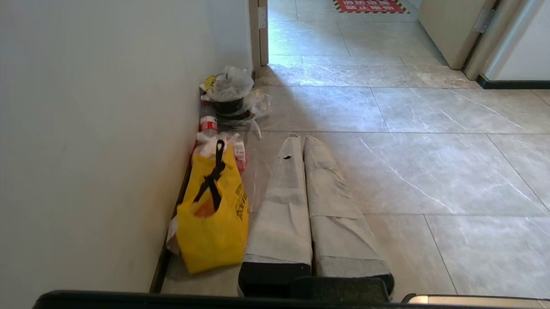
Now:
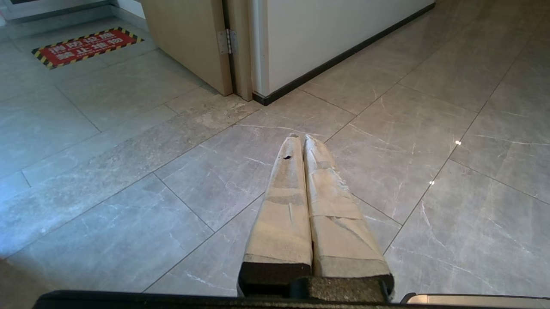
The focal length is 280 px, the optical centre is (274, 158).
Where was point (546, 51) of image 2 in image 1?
out of view
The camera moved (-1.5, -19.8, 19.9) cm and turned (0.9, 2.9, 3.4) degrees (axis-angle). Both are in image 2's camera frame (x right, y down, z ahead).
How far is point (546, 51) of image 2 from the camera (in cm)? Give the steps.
Match in image 1: out of view, so can't triangulate
Depth by eye: about 180.2 cm
